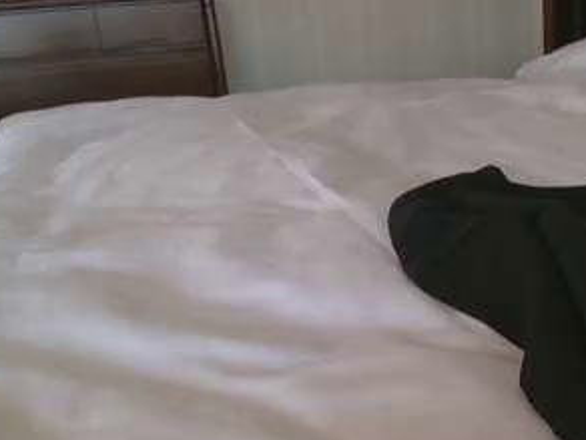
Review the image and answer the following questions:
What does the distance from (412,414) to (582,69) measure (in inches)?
57.66

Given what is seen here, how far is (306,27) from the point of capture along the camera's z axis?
3500 millimetres

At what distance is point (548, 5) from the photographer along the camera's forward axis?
141.19 inches

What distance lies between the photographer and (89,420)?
0.31 m

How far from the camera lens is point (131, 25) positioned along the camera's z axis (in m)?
2.89

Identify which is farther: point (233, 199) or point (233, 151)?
point (233, 151)

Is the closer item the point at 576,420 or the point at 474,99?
the point at 576,420

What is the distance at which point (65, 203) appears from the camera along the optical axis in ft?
2.46

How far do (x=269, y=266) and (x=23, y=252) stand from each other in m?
0.20

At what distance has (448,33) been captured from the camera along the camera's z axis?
3629 millimetres

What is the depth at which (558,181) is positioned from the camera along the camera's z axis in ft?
1.94

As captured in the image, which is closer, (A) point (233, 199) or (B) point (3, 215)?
(A) point (233, 199)

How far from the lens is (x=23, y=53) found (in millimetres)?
2835

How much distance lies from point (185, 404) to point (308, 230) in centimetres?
22.0

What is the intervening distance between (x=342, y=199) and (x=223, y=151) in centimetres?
27.6

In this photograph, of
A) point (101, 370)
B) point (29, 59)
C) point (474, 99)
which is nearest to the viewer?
point (101, 370)

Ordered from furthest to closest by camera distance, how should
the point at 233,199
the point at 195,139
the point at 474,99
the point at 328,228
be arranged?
the point at 474,99 → the point at 195,139 → the point at 233,199 → the point at 328,228

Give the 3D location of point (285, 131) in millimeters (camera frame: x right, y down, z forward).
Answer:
(-5, -95, 897)

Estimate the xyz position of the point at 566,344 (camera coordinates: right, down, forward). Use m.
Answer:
(0.102, 0.046, 0.281)

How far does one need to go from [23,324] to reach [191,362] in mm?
119

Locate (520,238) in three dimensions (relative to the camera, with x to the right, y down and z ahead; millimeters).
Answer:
(111, 8, 377)

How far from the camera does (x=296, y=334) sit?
36.4 cm

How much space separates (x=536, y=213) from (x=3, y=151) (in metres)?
0.89
